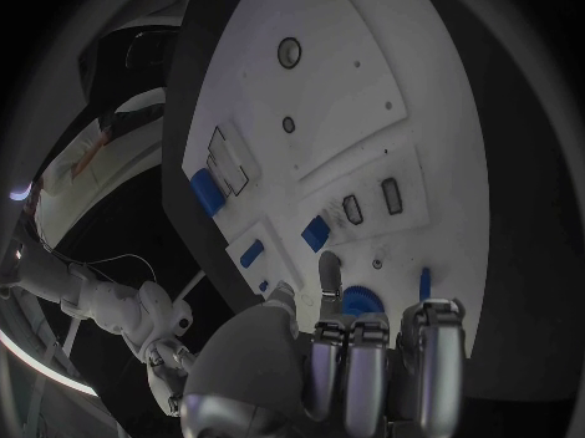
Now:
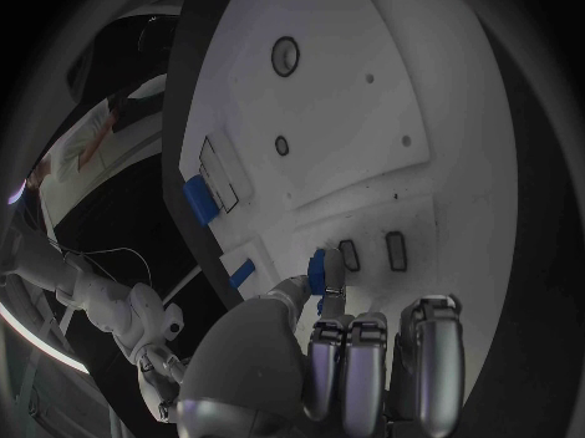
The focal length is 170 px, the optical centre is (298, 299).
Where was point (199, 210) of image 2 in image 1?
[206, 201]
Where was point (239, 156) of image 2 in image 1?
[246, 142]
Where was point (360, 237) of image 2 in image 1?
[360, 190]
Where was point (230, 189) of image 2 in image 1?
[240, 171]
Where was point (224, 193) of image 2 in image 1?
[233, 178]
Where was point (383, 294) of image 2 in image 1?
[385, 242]
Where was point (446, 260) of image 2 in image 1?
[434, 197]
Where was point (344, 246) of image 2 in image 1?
[347, 203]
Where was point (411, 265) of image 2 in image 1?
[405, 205]
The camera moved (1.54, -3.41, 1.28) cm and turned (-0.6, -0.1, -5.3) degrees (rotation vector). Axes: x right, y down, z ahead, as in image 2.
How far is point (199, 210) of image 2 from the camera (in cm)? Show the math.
In image 1: (206, 201)
Lens distortion: too large to triangulate
Depth ≈ 21.4 cm
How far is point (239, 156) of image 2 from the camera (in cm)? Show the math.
In image 1: (246, 142)
Lens distortion: too large to triangulate
Depth ≈ 14.8 cm
